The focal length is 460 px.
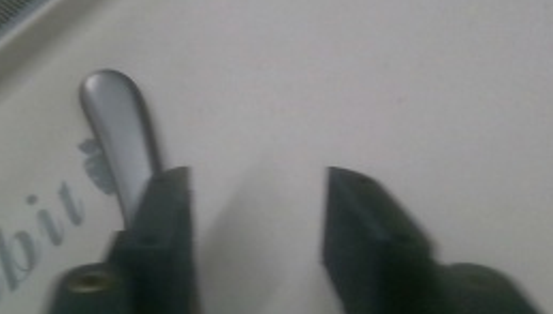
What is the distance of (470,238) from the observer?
137mm

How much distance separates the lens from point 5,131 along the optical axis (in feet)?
0.43

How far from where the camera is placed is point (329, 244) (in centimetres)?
9.8

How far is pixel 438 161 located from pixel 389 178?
1.7 cm

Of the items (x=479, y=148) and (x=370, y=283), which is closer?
(x=370, y=283)

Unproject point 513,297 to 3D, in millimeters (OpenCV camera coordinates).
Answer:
(33, 20, 69)

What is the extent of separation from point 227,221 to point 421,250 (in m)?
0.07

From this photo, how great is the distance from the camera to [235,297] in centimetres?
12.0

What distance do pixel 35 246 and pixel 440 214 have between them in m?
0.12

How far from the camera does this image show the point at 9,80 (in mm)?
137

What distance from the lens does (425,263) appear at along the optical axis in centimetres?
7.5

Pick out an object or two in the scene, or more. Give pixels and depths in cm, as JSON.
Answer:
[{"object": "metal handle", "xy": [118, 122], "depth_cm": 13.6}]

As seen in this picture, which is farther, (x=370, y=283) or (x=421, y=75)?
(x=421, y=75)

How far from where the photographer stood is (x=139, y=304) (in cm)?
6.9

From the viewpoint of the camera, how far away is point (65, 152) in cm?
13.1

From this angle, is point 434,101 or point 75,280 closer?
point 75,280

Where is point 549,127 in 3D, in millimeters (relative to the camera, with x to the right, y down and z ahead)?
(85, -9, 158)

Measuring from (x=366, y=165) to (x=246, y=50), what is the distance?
5.5 centimetres
